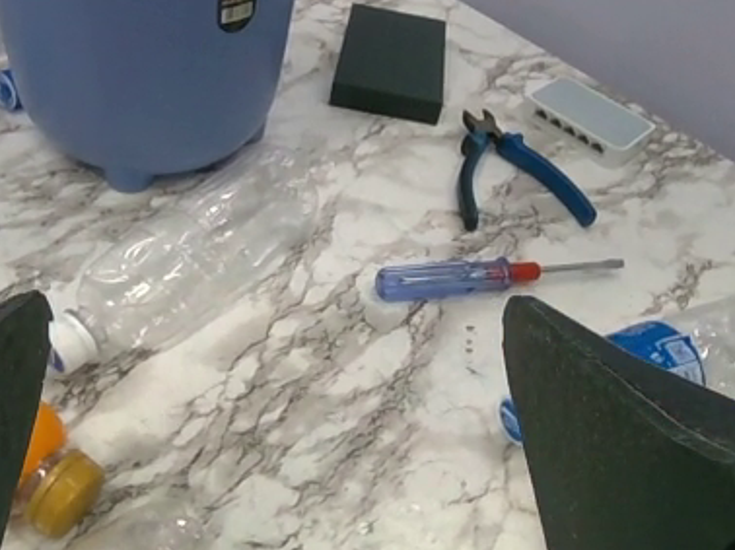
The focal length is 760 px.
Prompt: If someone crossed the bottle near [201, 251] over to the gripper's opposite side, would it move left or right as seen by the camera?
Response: right

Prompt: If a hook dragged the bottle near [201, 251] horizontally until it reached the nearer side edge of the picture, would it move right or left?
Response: left

